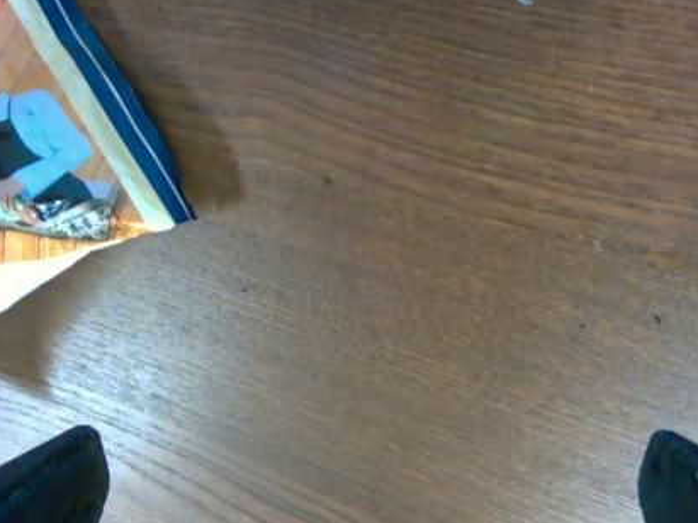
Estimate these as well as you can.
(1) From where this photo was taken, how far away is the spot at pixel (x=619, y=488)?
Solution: 19 centimetres.
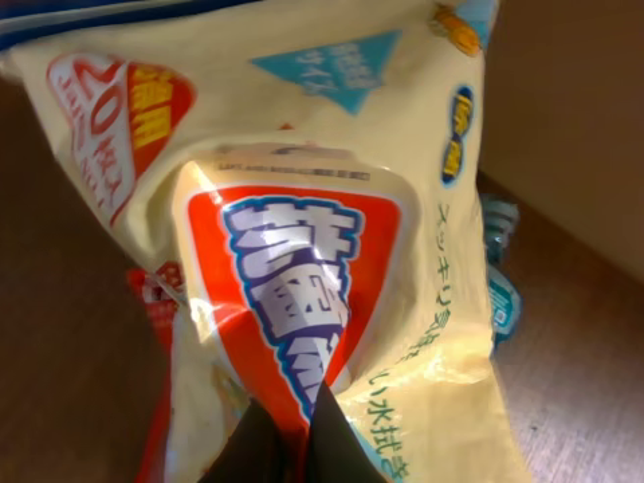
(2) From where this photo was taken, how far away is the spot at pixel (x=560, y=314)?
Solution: 29 centimetres.
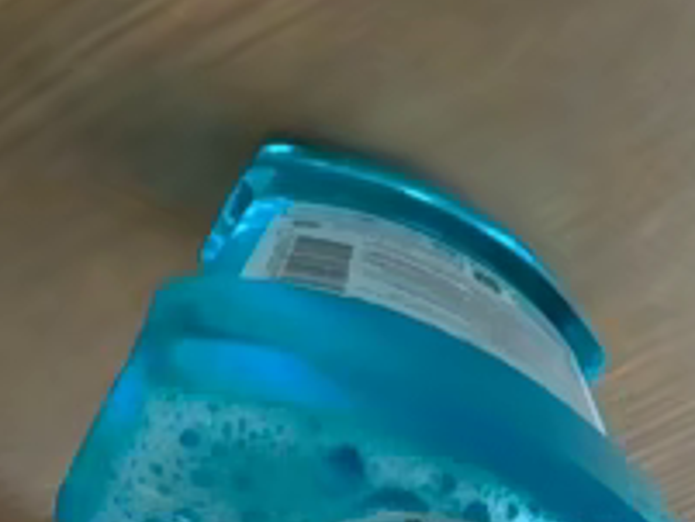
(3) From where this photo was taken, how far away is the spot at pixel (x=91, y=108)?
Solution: 24 centimetres.
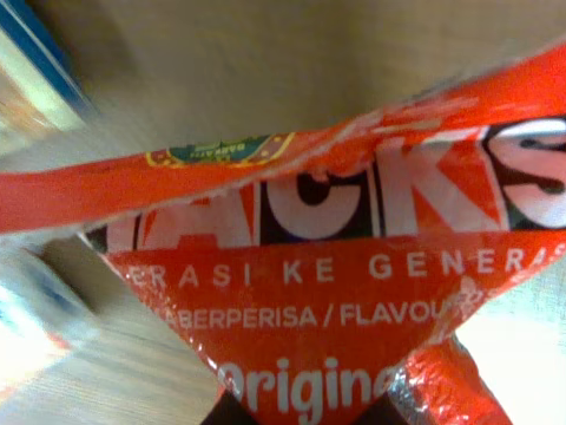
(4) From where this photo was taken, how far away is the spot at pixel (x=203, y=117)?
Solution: 16 centimetres.
